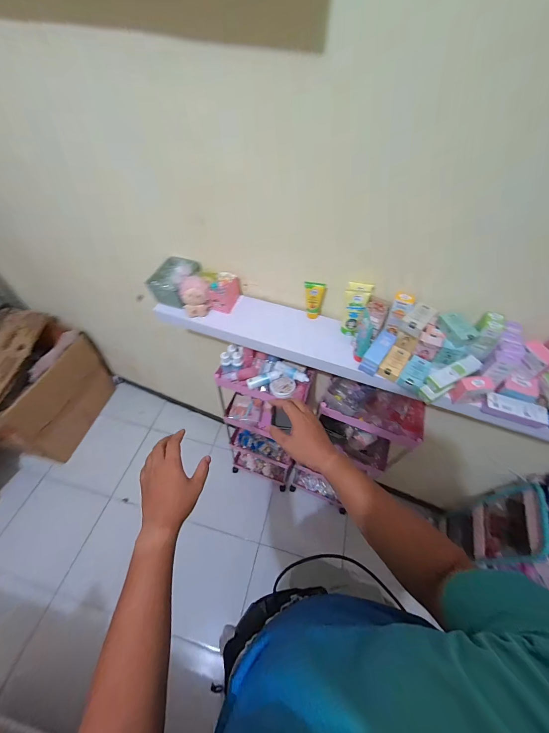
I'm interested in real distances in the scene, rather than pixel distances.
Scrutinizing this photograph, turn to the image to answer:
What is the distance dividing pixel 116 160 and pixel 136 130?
0.346 feet

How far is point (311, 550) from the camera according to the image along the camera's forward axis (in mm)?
1380

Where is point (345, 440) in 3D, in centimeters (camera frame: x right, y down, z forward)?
(25.9, 27.0, 105.1)

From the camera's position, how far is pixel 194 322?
2.803 ft

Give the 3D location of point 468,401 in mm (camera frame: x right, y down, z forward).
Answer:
(438, 78, 648)

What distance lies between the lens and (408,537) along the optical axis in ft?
1.463

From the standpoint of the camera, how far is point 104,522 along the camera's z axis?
1397mm

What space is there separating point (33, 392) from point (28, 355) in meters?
0.186

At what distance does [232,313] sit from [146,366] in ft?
3.134

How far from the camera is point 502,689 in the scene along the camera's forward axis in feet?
0.641

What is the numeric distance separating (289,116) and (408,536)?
1.077 m

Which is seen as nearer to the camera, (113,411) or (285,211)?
(285,211)

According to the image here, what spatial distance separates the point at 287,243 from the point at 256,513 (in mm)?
1272

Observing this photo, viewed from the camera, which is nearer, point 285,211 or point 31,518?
point 285,211

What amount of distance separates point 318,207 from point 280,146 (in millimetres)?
210

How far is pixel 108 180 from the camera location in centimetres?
90.2

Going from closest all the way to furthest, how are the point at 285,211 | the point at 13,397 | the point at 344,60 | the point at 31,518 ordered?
the point at 344,60 < the point at 285,211 < the point at 13,397 < the point at 31,518

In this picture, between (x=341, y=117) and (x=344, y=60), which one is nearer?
(x=344, y=60)

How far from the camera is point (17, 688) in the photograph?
1020 millimetres

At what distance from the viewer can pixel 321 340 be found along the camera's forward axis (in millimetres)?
793

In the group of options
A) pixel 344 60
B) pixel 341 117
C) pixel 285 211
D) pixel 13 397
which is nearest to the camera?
pixel 344 60

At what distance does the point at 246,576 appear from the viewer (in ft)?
4.464

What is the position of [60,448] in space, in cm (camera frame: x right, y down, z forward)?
(-111.7, 42.8, 150.2)
